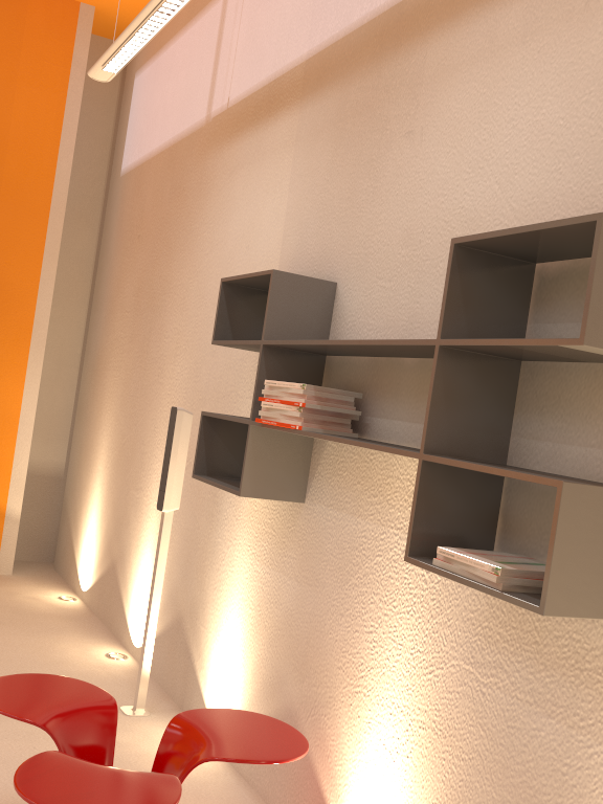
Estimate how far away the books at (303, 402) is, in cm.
301.7
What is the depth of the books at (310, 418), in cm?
302.5
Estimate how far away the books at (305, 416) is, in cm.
301.7
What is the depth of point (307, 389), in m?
3.011
